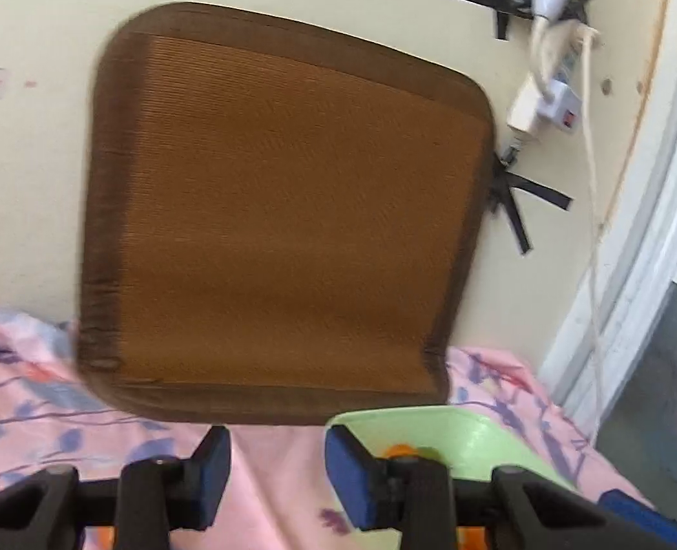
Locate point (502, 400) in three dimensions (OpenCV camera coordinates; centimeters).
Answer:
(19.6, 14.2, 53.0)

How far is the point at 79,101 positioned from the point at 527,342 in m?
0.629

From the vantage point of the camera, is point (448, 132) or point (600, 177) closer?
point (448, 132)

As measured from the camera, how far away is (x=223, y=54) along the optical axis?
340 millimetres

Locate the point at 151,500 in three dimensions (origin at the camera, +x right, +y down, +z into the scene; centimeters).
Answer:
(-3.3, 4.1, 7.6)

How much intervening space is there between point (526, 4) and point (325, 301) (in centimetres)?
38.6

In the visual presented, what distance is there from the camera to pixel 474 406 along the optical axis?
20.06 inches

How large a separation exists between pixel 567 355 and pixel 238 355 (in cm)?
50.2

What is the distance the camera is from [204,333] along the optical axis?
0.414 m

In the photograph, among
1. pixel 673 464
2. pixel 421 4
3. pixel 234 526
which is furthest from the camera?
pixel 673 464

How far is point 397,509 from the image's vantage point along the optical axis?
0.098m

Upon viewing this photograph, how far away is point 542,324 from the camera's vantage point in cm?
65.9

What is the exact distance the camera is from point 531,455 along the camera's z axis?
0.346 m

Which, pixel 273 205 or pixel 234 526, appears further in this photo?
pixel 273 205

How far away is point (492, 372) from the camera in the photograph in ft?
1.908

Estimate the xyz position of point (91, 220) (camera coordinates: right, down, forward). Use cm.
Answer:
(-19.6, -4.8, 35.0)

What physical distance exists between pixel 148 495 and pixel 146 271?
0.331 m

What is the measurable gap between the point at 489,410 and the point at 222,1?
0.481m

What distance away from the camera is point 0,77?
0.280 metres

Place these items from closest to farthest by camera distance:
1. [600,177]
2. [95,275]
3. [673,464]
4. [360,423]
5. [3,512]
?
[3,512]
[360,423]
[95,275]
[673,464]
[600,177]

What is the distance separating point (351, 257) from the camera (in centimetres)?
45.0

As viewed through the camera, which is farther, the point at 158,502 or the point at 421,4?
the point at 421,4

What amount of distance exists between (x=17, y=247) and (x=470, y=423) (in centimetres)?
41.0
